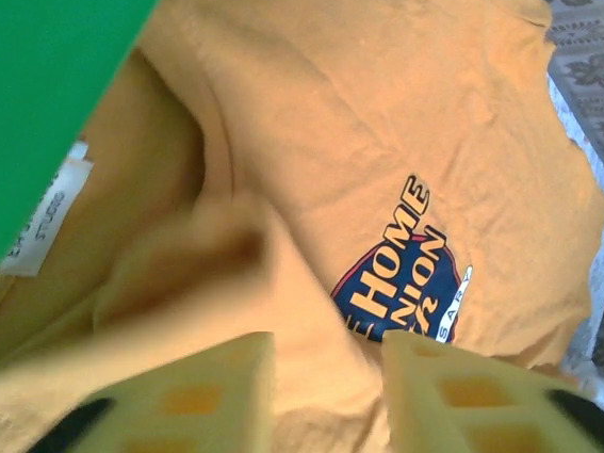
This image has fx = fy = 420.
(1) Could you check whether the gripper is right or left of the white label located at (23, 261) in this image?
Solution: Right.
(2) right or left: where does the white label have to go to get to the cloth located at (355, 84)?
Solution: Right.
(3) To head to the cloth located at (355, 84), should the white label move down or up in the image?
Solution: Up.
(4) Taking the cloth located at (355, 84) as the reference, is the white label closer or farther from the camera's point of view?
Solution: Closer.
